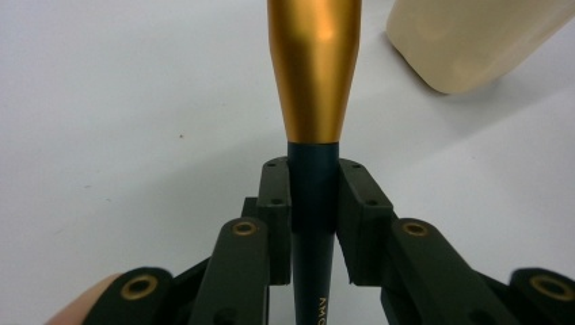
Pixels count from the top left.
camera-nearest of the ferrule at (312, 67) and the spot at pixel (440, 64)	ferrule at (312, 67)
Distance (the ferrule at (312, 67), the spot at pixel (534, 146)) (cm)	20.0
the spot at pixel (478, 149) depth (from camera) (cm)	18.6
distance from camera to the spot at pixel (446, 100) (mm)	202
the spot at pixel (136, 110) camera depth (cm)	17.4
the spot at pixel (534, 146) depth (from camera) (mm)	192
